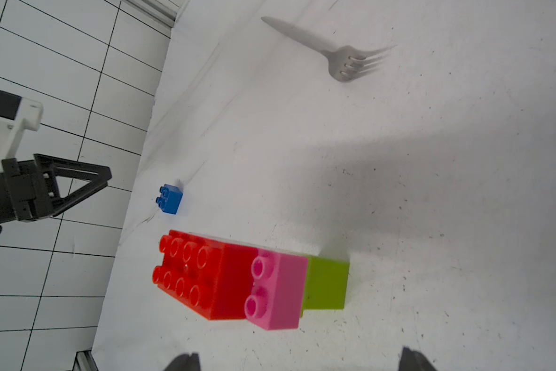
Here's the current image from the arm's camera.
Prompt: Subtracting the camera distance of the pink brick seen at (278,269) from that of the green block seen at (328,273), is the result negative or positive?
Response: positive

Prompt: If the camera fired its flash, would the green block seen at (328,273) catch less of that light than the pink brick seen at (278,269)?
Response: yes

